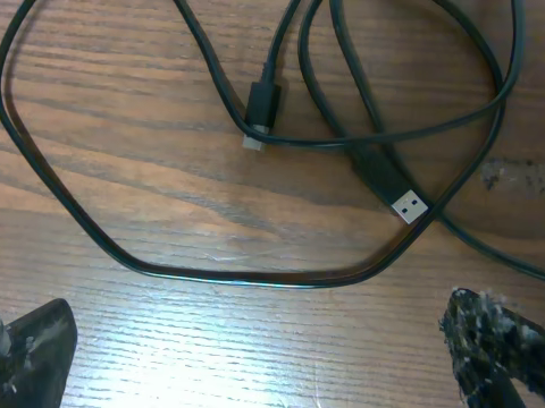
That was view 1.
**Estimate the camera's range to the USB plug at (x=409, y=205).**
18.3 cm.

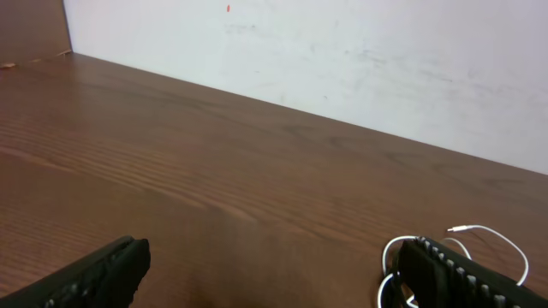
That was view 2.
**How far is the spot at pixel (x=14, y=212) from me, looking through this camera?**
26.4 cm.

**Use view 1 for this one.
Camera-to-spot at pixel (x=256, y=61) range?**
19.4 cm.

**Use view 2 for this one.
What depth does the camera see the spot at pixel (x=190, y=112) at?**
49.9 cm.

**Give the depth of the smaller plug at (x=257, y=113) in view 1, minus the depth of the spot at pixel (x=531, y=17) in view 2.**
-27.9 cm.

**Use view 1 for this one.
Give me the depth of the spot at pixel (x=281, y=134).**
19.1 cm.

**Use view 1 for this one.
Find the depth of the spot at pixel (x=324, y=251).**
18.8 cm.

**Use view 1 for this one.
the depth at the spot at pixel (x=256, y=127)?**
18.8 cm.

